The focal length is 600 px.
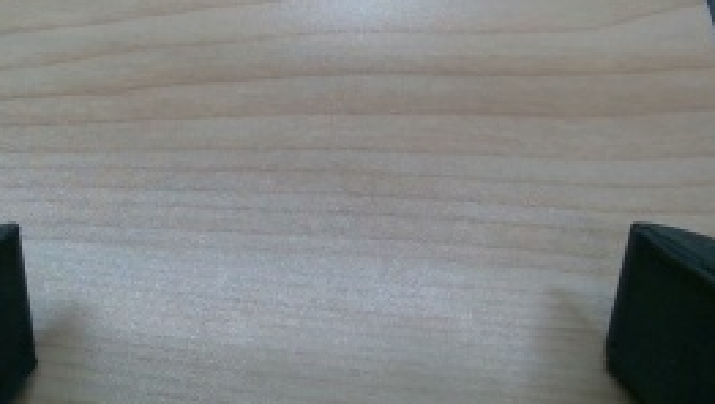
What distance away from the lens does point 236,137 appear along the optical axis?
0.108m

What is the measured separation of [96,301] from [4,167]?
0.032 m

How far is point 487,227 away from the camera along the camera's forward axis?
0.349 ft

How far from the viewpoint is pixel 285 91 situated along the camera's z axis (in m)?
0.115

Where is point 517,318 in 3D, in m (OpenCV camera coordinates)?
(0.025, 0.019, 0.100)

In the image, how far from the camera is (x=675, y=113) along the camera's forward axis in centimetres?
12.3

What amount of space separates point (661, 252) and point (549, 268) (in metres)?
0.027

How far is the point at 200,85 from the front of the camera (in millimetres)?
113

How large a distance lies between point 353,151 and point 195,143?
0.029m

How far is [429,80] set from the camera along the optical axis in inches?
4.72

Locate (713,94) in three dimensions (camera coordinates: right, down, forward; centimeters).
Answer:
(6.8, -2.1, 12.6)

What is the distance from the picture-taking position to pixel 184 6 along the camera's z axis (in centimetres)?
12.2

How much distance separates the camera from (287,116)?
11.2 cm

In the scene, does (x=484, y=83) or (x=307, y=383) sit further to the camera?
(x=484, y=83)

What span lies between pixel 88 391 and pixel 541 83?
0.327 feet

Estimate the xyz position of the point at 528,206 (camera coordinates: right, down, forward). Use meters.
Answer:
(0.029, 0.001, 0.109)

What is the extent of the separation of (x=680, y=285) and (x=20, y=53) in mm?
118

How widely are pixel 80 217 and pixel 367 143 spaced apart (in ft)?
0.174

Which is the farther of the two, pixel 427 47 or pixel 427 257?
pixel 427 47

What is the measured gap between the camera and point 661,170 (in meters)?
0.116

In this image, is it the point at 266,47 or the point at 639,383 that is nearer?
the point at 639,383
